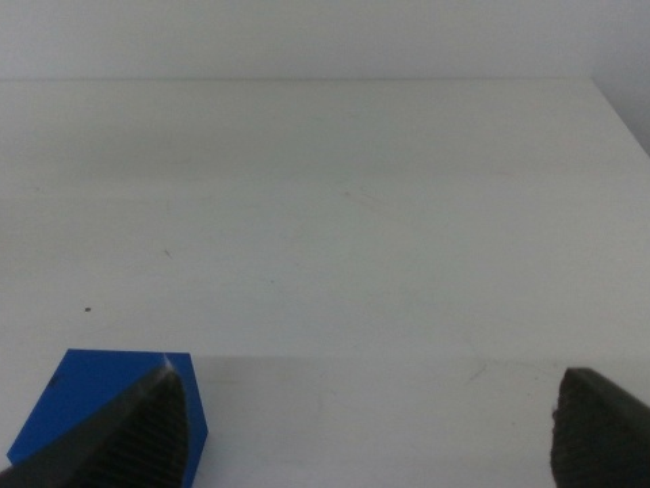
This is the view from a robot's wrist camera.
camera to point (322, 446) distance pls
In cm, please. Roughly 27.4 cm from the viewpoint.
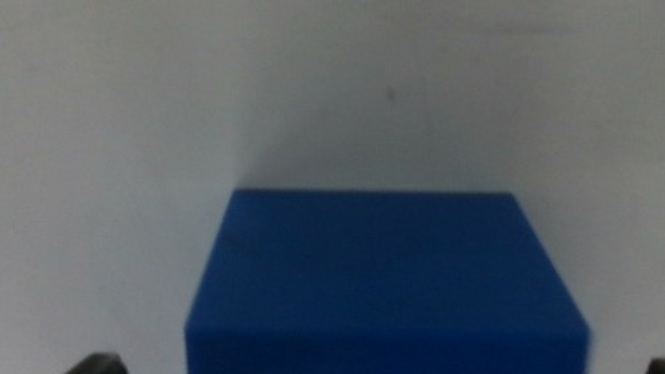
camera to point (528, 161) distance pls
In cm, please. Roughly 16.3 cm from the viewpoint.
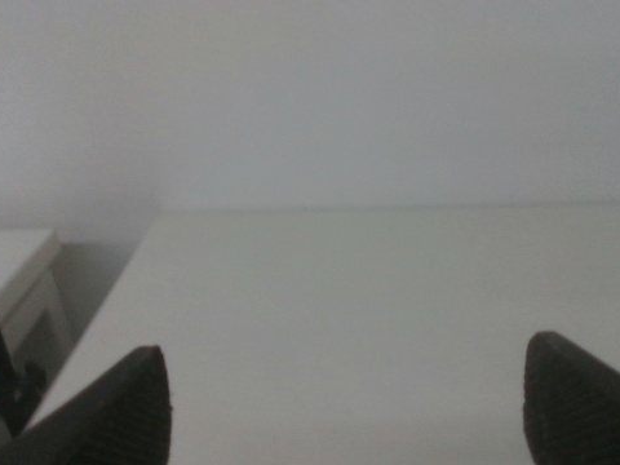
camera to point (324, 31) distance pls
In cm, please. Roughly 57.0 cm from the viewpoint.
